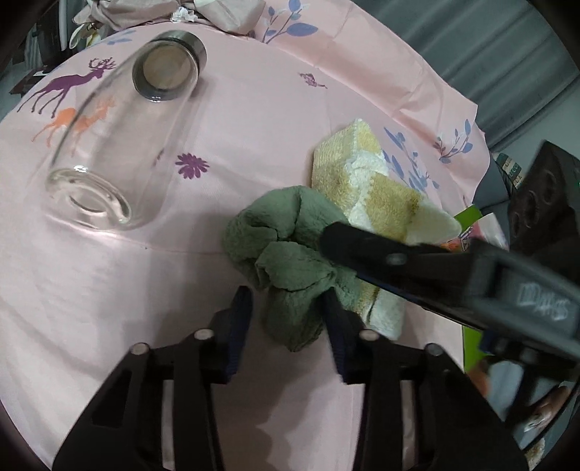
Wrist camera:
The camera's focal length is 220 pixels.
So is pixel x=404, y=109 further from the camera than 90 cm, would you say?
no
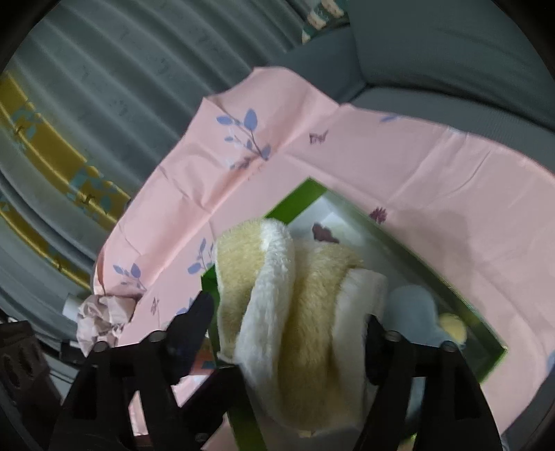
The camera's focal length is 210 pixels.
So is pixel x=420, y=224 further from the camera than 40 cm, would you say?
no
